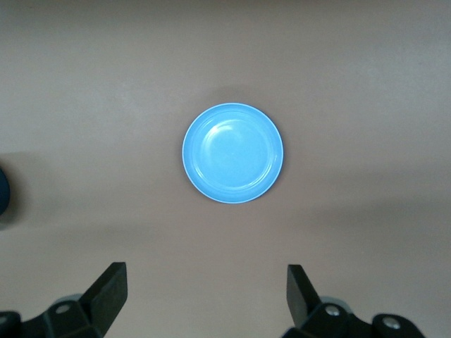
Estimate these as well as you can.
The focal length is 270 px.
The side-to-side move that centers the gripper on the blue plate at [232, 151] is 1 in right.
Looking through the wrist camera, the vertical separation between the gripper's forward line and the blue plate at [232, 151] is 2 in up.
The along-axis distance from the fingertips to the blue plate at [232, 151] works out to 16 in.
